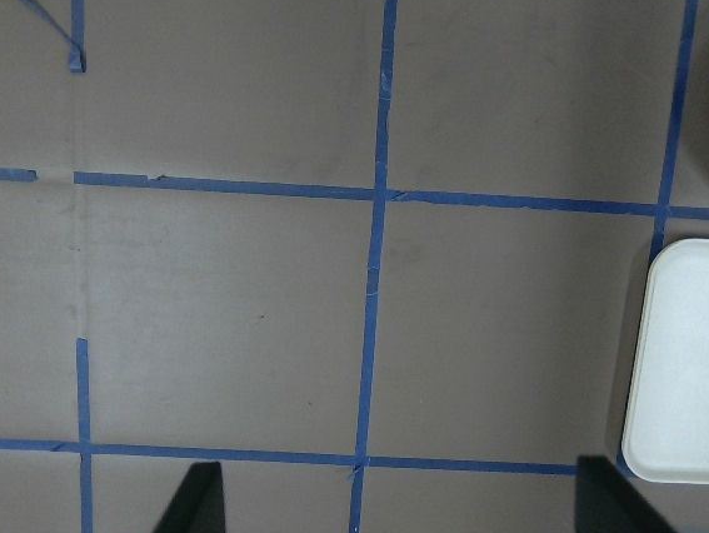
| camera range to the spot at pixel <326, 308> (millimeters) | 501 |
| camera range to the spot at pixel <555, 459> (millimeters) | 533 |
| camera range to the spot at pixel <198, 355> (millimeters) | 506 |
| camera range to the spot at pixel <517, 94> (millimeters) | 471 |
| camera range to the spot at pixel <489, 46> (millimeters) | 463 |
